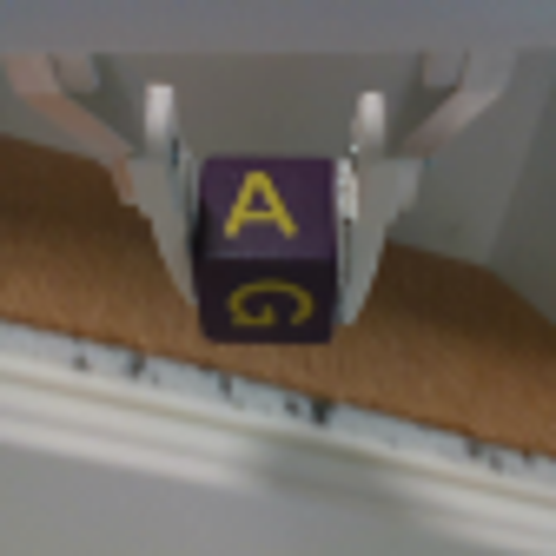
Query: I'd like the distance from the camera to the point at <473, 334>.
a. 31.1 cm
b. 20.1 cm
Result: a
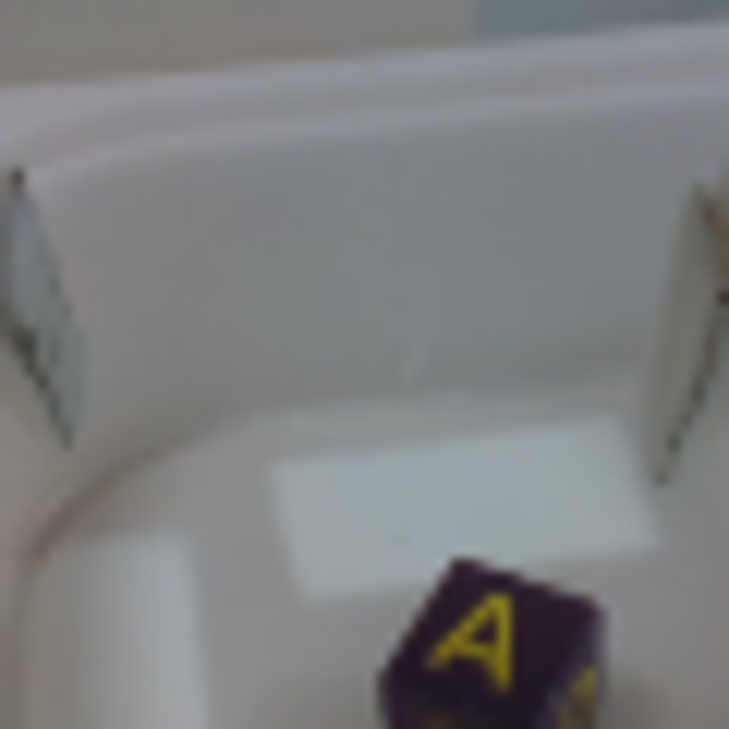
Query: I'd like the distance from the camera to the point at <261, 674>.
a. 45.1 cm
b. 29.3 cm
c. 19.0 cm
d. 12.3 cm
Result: b
